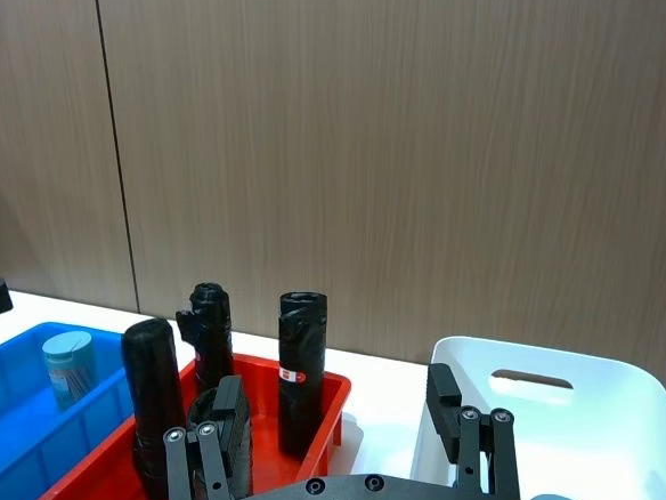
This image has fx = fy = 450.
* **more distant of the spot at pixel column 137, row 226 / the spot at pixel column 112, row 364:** the spot at pixel column 137, row 226
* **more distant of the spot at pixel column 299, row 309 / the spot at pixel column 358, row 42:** the spot at pixel column 358, row 42
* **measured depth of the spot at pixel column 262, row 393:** 0.50 m
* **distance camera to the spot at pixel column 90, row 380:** 0.51 m
